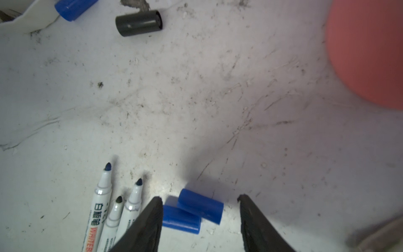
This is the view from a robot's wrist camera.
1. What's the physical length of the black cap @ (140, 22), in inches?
It's about 1.5 inches long.
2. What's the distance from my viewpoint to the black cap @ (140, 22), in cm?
About 10.9 centimetres from the camera.
